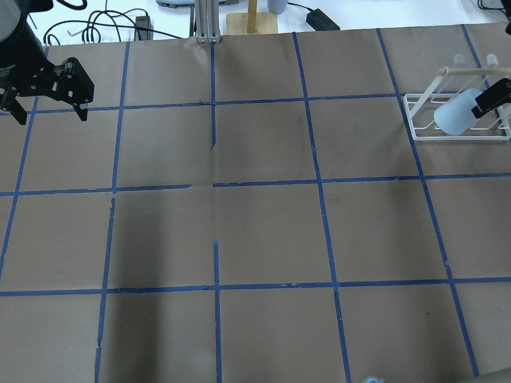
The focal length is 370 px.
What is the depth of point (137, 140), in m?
0.947
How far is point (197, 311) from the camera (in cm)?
76.7
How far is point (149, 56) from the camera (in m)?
1.058
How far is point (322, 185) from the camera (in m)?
0.868
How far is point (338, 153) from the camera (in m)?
0.902
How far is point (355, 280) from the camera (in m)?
0.775
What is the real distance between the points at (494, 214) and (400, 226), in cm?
21.0
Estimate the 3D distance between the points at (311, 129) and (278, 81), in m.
0.170
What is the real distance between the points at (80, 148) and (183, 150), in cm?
26.4
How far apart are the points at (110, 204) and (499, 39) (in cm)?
113.4
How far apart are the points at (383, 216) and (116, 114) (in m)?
0.703
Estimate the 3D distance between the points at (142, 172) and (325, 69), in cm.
56.2
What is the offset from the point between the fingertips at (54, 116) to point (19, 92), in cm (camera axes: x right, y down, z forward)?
-1.7, -1.7, -7.0
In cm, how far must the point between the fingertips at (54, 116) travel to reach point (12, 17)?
18.6
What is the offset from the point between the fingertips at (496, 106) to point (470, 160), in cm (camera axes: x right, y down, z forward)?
8.0, 8.7, 18.0
